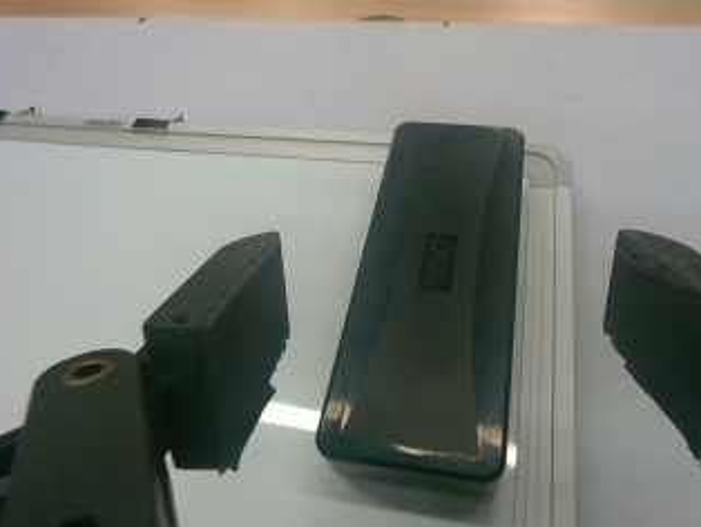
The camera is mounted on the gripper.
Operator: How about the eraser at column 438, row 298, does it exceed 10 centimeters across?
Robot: No
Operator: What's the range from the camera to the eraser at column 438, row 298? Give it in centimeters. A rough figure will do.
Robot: 15
